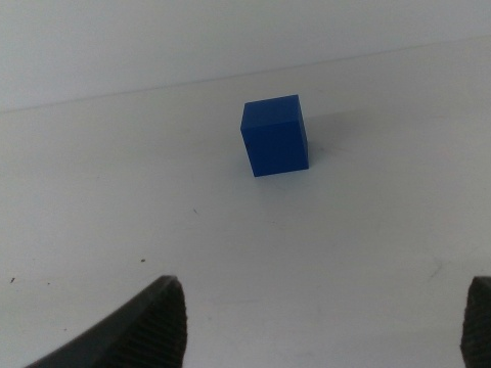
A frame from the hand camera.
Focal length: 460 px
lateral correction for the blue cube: 3.1 centimetres to the left
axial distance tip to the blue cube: 28.7 centimetres
